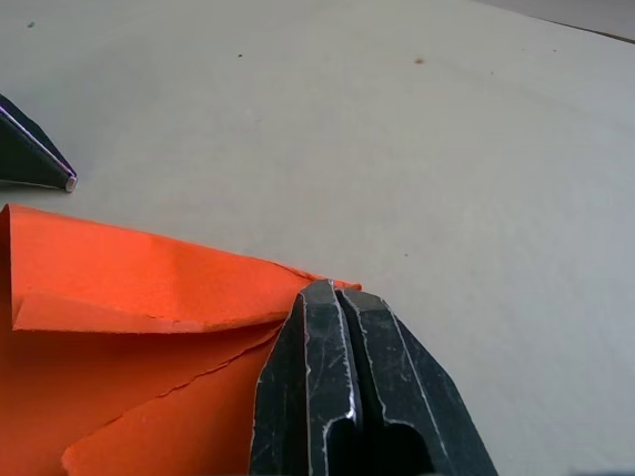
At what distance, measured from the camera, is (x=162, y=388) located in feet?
0.29

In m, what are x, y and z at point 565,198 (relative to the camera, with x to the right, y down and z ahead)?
(0.074, -0.012, 0.129)

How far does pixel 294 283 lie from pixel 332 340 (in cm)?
3.9

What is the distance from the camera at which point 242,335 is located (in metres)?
0.10

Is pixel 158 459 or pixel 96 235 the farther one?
pixel 96 235

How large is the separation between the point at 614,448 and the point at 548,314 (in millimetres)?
30

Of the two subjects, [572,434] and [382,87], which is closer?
[572,434]

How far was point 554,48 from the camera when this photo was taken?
189 mm

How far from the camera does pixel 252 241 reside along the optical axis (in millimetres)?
123

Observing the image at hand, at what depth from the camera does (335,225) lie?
12.6 centimetres

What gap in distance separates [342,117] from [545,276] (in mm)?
87

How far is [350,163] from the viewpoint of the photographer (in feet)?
0.47

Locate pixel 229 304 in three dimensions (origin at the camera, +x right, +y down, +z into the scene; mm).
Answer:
(-20, 15, 99)

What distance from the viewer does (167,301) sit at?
9.4 cm

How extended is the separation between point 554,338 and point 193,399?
0.269ft

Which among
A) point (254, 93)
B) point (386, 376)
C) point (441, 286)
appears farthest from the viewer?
point (254, 93)

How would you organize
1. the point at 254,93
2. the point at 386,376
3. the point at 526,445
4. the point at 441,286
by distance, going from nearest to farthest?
the point at 386,376 < the point at 526,445 < the point at 441,286 < the point at 254,93

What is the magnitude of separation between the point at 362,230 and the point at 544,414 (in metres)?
0.06

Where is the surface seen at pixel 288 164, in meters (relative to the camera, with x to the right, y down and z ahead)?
(-0.010, -0.024, 0.143)

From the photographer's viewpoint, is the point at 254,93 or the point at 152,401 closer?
the point at 152,401

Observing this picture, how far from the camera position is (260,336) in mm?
98

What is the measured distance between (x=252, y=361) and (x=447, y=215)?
7.0cm

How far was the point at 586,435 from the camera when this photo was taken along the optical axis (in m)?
0.09
